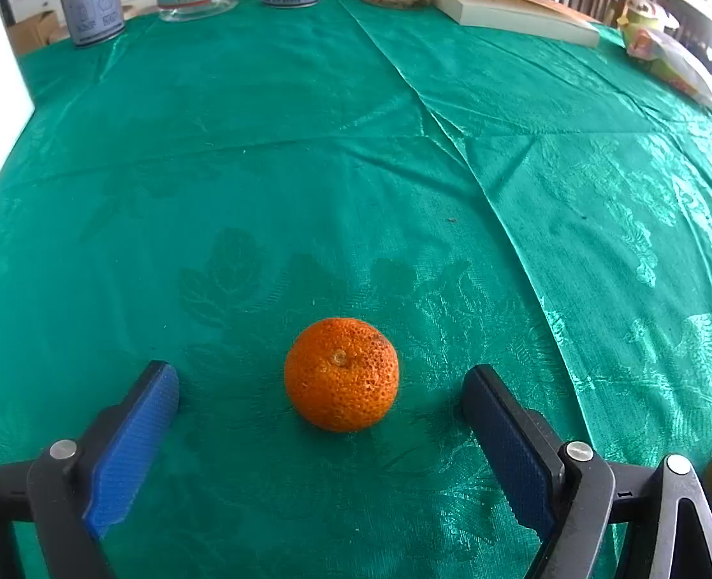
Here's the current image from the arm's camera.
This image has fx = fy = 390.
Question: Answer this for the image: the spot at (186, 66) closer to the camera than the spot at (113, 514)? Answer yes or no.
Answer: No

Question: Determine the additional camera distance of the spot at (426, 175) over the spot at (378, 553). Use centimeters. Digits only.
Answer: 8.5

Question: Check whether the distance from the camera to the spot at (402, 253) exceeds 8.6 centimeters. Answer yes or no.
Answer: Yes

Question: Please tell me the depth of the spot at (319, 296) as seen from the camera. Use centimeters. Digits only.
Answer: 13.5

Question: Depth of the spot at (128, 289) from the viewer (centimeters)? Digits only.
Answer: 13.0

Question: how far is the spot at (378, 553) from the spot at (402, 253) in real life
Use centimeters. Digits only.
Answer: 10.4

